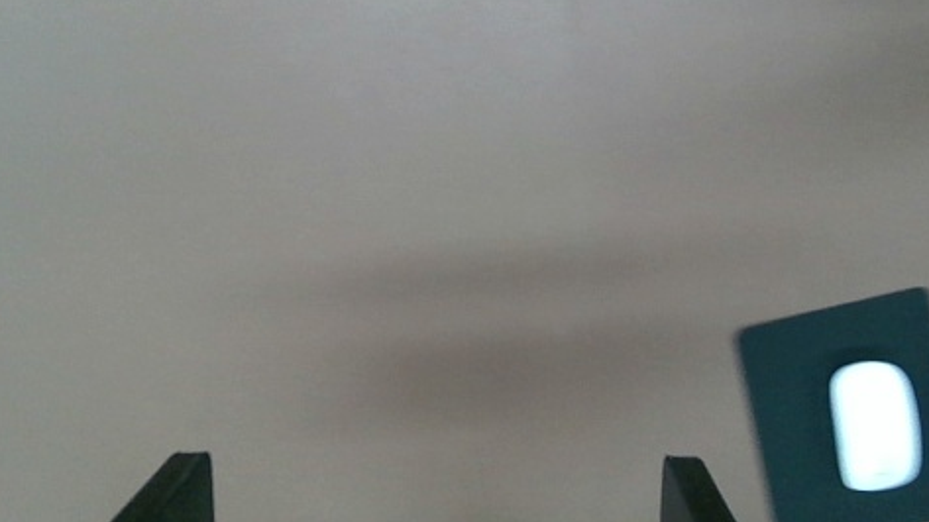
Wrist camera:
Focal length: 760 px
Operator: Quick check: width of the mouse at <876, 420>? Tell me briefly.
Robot: Maybe 2.6 inches.
Operator: Guess the length of the mouse at <876, 420>. Answer in a sentence.
Robot: It's 4.3 inches long.
Operator: How far off is the mouse at <876, 420> from whoever took this picture? Tell me briefly.
Robot: Roughly 24.0 inches from the viewpoint.
